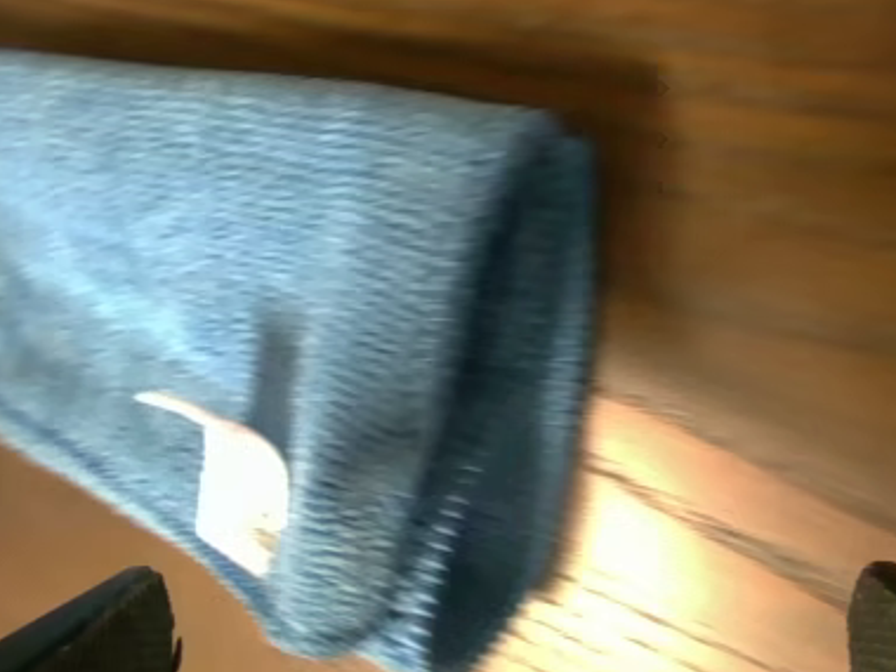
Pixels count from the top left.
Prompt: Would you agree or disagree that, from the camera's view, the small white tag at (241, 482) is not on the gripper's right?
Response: Agree.

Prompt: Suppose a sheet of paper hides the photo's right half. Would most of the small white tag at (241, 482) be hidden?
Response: No.

